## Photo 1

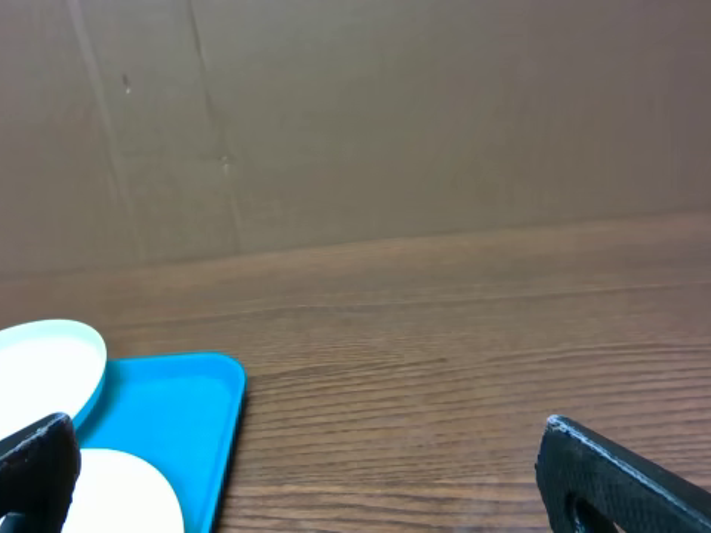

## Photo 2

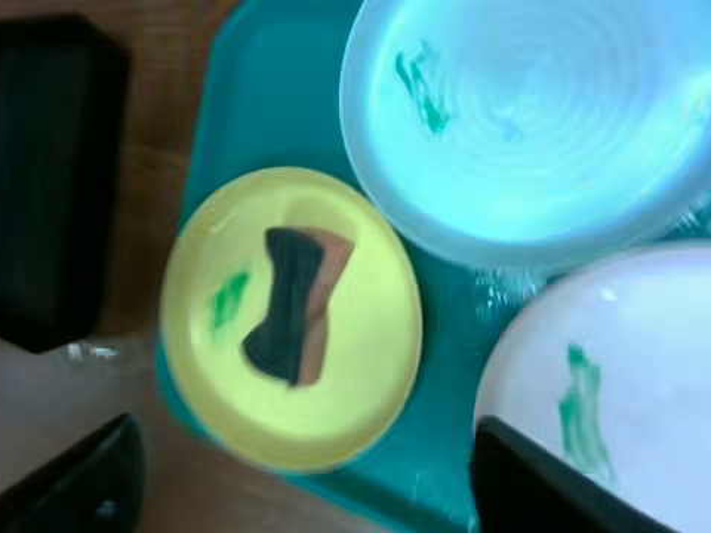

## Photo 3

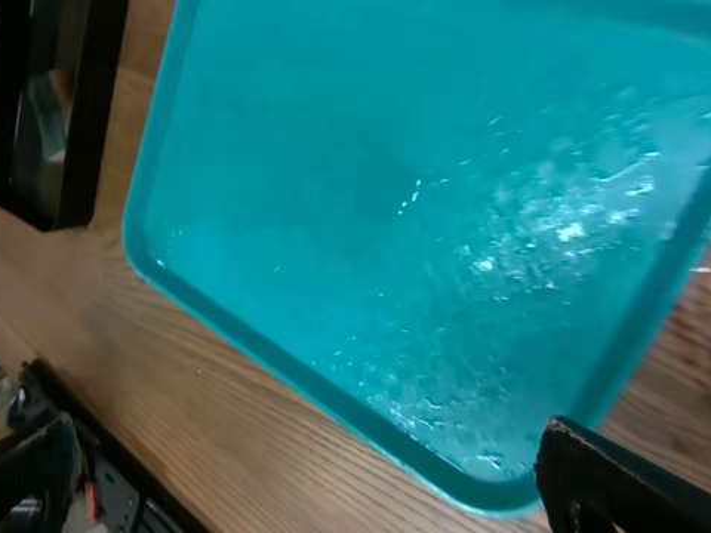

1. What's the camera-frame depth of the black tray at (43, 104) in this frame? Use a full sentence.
The distance from the camera to the black tray at (43, 104) is 0.519 m.
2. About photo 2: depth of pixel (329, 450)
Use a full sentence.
The range from the camera to pixel (329, 450) is 0.294 m.
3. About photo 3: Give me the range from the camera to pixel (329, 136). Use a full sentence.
Pixel (329, 136) sits 0.347 m from the camera.
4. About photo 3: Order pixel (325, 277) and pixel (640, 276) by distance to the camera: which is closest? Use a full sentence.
Of pixel (325, 277) and pixel (640, 276), the one in front from the camera's view is pixel (640, 276).
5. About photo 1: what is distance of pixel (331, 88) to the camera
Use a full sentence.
Pixel (331, 88) lies at roughly 0.561 m from the camera.
